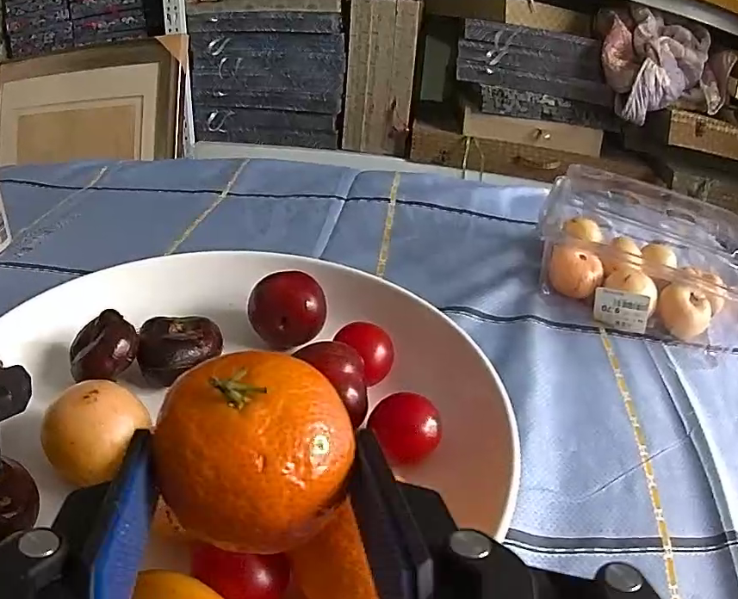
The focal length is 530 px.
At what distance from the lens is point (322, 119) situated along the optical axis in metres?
1.24

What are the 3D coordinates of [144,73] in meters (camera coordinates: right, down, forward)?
(-0.513, -0.551, 1.102)

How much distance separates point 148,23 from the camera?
116.5cm

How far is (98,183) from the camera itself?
1.601 feet

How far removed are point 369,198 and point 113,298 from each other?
26.1cm

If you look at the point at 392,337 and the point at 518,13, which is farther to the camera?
the point at 518,13

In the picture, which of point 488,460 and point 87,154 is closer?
point 488,460

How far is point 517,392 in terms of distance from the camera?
0.27 meters

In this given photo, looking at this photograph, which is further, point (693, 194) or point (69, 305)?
point (693, 194)

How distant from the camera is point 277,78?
1.19m

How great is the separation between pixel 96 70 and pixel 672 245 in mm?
1276

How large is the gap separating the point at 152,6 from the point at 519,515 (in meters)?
1.40

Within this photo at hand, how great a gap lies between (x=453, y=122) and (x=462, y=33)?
0.23 metres

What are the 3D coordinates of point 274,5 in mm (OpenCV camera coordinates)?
(-191, -699, 1104)

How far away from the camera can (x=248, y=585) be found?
0.14 metres

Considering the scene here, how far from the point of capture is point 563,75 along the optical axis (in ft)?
3.62

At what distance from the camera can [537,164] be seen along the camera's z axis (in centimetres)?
119.0

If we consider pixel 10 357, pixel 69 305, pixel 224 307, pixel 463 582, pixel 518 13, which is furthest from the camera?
pixel 518 13

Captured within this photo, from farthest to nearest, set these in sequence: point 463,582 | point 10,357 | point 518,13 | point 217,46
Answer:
1. point 217,46
2. point 518,13
3. point 10,357
4. point 463,582

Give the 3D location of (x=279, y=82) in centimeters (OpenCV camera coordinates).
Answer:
(-19.9, -52.9, 119.9)

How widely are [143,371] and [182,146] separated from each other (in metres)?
1.12

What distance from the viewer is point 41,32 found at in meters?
1.18

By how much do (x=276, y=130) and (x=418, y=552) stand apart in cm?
129.1
